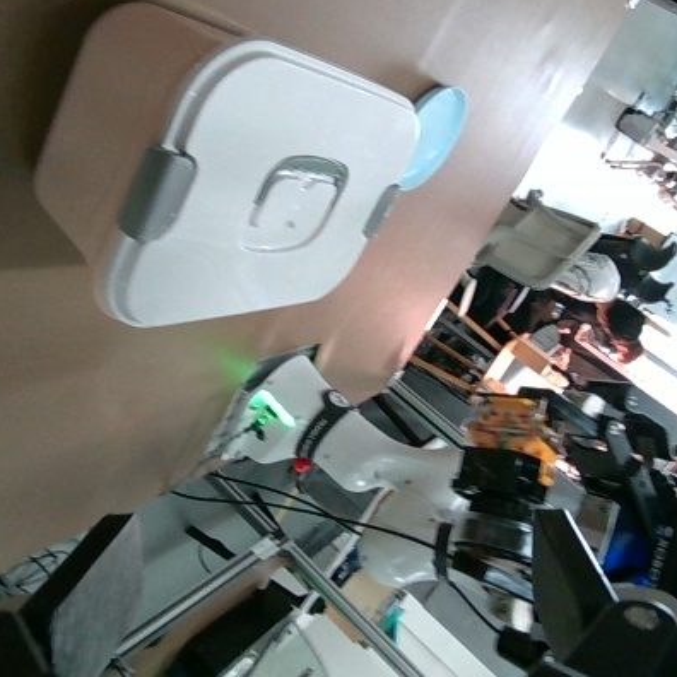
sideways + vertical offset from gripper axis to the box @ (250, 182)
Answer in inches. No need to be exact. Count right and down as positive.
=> -4, -4
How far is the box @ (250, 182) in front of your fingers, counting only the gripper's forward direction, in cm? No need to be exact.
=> 35
